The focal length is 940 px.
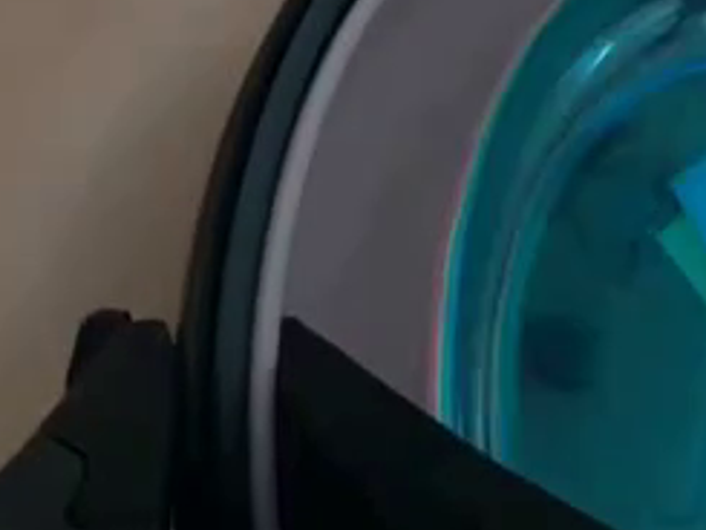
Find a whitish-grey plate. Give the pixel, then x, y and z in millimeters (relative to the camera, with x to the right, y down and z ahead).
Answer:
(367, 110), at (1, -19, 118)

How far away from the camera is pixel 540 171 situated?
134 mm

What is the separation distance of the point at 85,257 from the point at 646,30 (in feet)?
0.290

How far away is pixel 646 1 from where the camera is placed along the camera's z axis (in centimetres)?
14.4

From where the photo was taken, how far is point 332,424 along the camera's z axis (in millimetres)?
79

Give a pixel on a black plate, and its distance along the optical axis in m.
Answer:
(226,197), 0.097 m

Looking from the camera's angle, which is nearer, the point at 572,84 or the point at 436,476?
the point at 436,476

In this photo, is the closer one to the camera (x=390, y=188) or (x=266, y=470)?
(x=266, y=470)

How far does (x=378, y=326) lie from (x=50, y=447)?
2.22 inches

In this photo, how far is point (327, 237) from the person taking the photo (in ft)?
0.374

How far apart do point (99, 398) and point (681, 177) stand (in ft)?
0.329

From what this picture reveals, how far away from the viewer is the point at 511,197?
0.431 ft

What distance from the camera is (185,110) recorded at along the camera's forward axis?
0.149m

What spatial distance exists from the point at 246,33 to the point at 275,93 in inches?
2.28

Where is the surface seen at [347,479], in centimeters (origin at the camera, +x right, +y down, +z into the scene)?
(-0.1, 1.6, 7.1)

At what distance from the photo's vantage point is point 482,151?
12.9 cm

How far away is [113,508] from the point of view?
6.1cm

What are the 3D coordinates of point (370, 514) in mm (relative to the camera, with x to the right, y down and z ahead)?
(1, 17, 67)

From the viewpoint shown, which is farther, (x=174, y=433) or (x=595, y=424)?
(x=595, y=424)
